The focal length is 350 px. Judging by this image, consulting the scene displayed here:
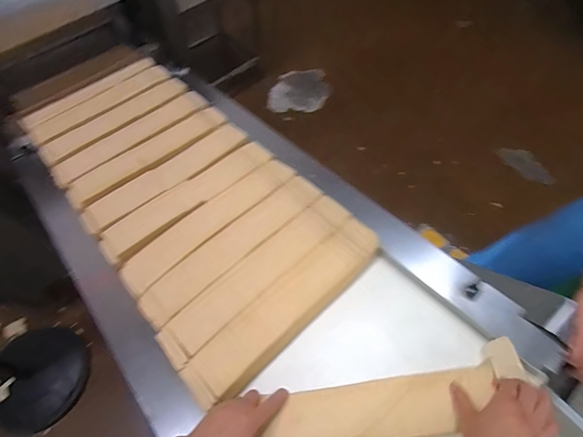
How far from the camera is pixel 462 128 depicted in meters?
1.896

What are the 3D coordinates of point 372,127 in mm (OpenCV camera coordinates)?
(451, -511, 1970)

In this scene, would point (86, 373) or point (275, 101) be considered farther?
point (275, 101)

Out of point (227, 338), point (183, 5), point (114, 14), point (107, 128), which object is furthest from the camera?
point (183, 5)

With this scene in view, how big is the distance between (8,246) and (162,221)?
2.659 ft

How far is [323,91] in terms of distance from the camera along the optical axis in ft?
7.283

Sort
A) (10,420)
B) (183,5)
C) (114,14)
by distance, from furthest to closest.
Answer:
(183,5) > (10,420) > (114,14)

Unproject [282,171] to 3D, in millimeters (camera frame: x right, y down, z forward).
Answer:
(-20, -100, 751)

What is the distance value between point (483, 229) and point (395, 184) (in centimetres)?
52.7

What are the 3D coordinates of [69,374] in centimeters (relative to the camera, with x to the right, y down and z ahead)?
(-90.6, 63.6, 143.5)

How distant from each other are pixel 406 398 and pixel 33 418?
1.560 m

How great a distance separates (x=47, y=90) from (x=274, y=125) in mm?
1372

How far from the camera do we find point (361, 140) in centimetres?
200.1

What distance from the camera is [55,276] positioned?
1328 millimetres

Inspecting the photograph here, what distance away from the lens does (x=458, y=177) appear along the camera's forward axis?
6.404 ft

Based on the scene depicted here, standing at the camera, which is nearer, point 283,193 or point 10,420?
point 283,193

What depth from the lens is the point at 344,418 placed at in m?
0.489

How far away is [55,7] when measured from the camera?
0.899m

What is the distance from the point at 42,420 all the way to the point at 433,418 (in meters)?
1.564

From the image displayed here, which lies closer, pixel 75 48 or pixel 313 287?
pixel 313 287

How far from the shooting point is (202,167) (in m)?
0.781

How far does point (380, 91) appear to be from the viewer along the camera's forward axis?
6.276ft

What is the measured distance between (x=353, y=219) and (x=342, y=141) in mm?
1450
